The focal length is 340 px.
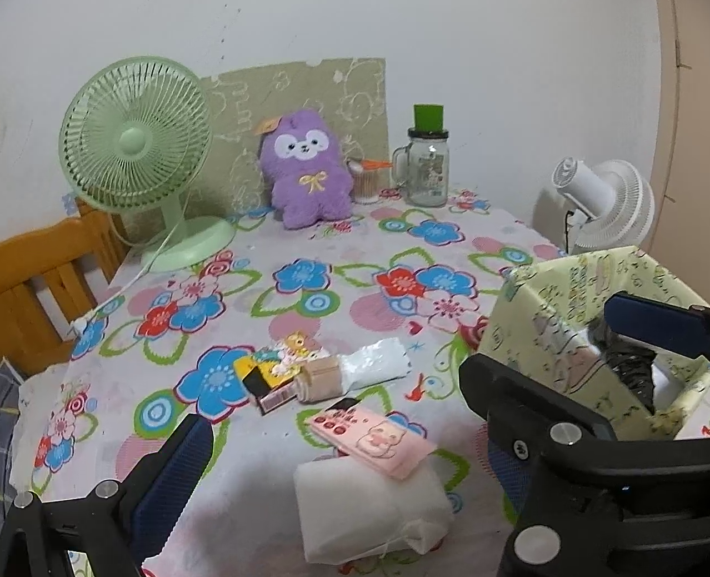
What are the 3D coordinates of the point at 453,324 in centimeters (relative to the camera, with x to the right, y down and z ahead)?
(9.9, 3.5, 33.5)

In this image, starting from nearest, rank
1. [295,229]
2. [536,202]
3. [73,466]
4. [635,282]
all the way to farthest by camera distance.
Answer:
1. [73,466]
2. [635,282]
3. [295,229]
4. [536,202]

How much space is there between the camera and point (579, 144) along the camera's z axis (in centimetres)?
77.6

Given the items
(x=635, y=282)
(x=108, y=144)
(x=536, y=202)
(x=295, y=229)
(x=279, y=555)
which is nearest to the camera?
(x=279, y=555)

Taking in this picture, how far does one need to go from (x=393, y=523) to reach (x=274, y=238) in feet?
1.485

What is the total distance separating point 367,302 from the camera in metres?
0.375

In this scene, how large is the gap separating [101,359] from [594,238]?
3.237ft

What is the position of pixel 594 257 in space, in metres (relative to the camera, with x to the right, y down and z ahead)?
(0.212, -0.033, 0.250)

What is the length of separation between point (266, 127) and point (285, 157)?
0.271 ft

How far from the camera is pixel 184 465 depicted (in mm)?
83

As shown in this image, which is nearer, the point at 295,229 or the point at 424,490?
the point at 424,490

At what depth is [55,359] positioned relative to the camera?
593mm

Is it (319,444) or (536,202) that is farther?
(536,202)

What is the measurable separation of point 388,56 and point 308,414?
0.650 m

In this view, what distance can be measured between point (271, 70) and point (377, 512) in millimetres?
664

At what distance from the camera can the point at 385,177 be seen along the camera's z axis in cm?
69.4

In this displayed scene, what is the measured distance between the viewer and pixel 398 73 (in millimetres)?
589

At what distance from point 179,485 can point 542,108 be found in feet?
3.188

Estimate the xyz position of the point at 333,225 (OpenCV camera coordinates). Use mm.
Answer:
(-36, -103, 555)

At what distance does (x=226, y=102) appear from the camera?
53.3cm

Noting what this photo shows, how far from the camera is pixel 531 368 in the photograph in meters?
0.211

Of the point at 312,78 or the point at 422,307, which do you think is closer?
the point at 422,307

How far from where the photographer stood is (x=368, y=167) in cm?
56.9
